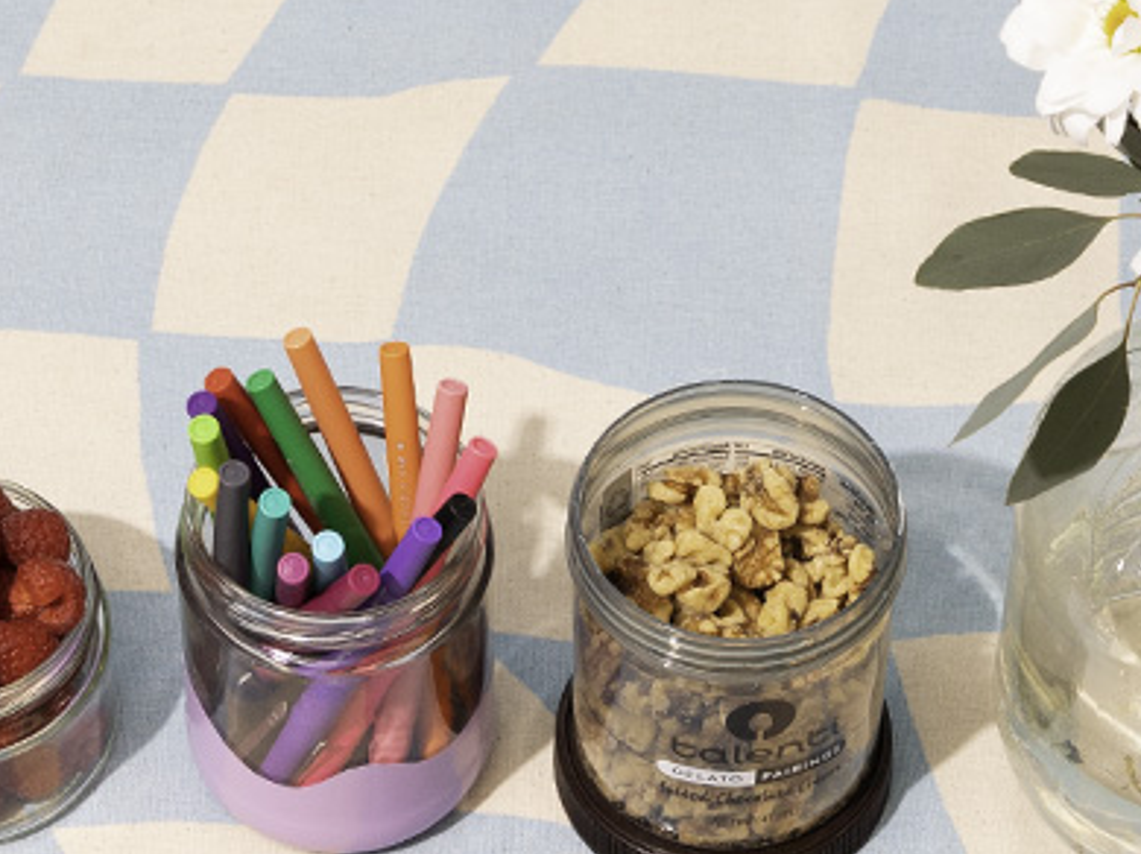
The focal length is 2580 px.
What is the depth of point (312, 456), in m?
0.861
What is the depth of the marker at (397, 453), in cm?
89.2
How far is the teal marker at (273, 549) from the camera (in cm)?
83.9
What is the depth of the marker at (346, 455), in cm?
87.7
